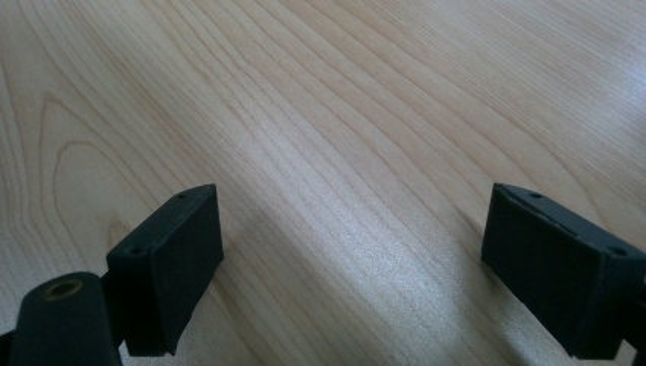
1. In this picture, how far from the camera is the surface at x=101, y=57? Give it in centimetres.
14.7 centimetres
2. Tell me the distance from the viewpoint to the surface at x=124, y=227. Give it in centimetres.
10.8 centimetres
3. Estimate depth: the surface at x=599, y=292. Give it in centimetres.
5.8 centimetres
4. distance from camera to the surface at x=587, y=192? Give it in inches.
4.4 inches
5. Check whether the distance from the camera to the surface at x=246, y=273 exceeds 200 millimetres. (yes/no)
no
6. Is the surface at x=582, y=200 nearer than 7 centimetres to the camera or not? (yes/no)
no
